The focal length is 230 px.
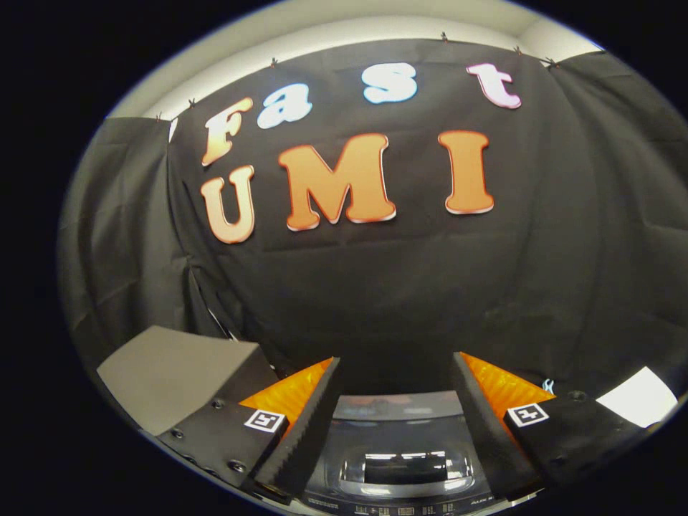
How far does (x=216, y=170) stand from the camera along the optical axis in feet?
2.906

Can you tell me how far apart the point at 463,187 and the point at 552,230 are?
38.2cm

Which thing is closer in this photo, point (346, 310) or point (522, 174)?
point (522, 174)

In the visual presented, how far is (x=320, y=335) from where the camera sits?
988 millimetres

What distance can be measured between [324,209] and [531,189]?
0.727 m

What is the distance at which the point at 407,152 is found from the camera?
2.195ft

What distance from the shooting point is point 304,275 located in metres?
0.892

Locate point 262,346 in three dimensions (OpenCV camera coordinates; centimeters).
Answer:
(-50.0, 57.0, 122.8)

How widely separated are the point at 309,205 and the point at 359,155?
255mm

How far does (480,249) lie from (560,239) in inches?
13.37

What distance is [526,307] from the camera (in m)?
0.679

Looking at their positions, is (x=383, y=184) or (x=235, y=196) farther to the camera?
(x=235, y=196)

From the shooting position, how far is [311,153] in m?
0.748

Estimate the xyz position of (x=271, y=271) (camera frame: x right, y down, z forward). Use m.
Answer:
(-0.299, 0.059, 0.936)

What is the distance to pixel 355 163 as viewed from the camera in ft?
2.348

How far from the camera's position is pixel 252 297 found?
1051 mm

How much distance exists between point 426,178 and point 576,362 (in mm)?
1180

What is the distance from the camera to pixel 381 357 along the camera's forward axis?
36.21 inches

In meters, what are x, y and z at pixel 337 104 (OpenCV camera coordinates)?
(-0.063, -0.645, 0.691)

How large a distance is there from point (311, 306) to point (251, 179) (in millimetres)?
632
